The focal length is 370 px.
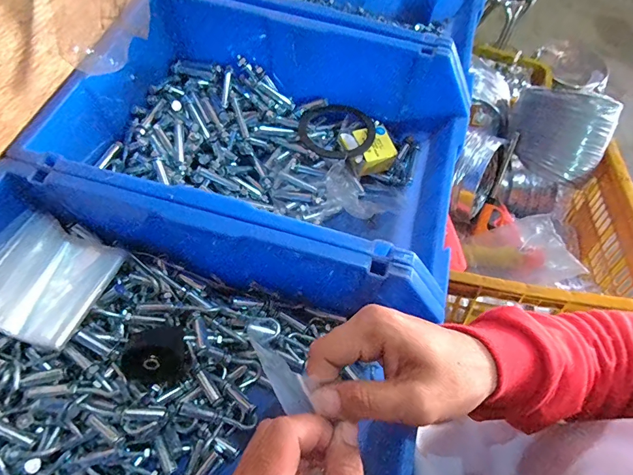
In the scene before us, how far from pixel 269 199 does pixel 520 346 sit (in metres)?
0.35

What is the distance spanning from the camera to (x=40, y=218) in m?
0.38

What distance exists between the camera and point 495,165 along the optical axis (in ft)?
2.39

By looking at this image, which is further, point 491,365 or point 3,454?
point 3,454

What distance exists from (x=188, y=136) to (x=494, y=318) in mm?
416

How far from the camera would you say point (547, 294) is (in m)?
0.48

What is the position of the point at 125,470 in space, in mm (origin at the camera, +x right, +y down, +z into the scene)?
(-184, 225, 362)

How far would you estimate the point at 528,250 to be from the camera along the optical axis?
627 mm

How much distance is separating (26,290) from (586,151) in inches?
31.88

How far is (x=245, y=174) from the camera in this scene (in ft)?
1.74

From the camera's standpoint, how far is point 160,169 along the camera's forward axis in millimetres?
458

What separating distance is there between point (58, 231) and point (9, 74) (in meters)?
0.15

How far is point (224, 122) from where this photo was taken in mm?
517

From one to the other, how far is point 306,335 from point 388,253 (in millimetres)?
155

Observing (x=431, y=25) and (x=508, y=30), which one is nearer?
(x=431, y=25)

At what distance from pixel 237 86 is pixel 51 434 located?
0.46m

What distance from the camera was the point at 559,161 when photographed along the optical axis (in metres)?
0.64

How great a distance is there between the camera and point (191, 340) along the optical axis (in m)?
0.38

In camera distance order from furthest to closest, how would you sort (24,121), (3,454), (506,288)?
(506,288)
(24,121)
(3,454)

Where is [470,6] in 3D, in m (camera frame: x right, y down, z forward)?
(0.263, -0.394, 0.638)

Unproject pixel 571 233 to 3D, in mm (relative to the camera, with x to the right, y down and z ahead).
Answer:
(492, -7, 723)

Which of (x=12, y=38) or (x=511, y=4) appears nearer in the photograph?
(x=12, y=38)

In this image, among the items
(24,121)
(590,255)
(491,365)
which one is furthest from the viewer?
(590,255)
